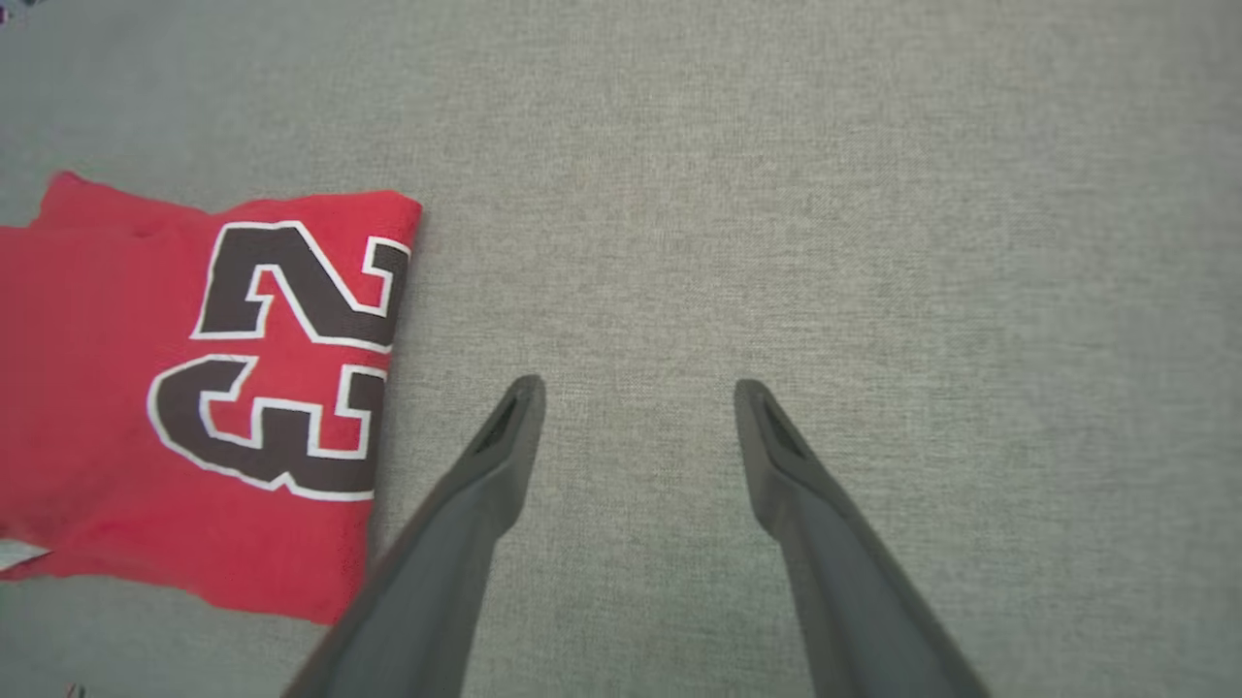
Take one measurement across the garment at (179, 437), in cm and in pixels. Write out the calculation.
Physical size ≈ 13.4 cm
Endpoints: (159, 583), (211, 215)
Size in pixels = sqrt((211 - 159)^2 + (583 - 215)^2) = 372 px
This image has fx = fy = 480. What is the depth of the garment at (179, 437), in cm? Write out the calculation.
Distance = focal length * physical size / size in pixels = 480 * 13.4 / 372 = 17.3 cm
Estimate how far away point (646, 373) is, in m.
0.156
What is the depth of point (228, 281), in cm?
16.1
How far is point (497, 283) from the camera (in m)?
0.173
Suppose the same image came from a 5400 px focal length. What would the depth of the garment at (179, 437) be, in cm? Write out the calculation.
Distance = focal length * physical size / size in pixels = 5400 * 13.4 / 372 = 194.5 cm
